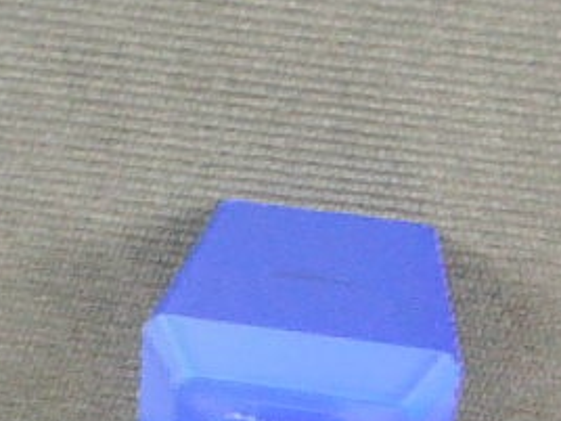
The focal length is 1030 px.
The camera is separated from the spot at pixel <185, 392> by 6 inches.
Judging by eye, the spot at pixel <49, 53> is 8 inches from the camera.
The distance from the camera to the spot at pixel <419, 252> is 7 inches.
The range from the camera to the spot at pixel <356, 151> is 8 inches.
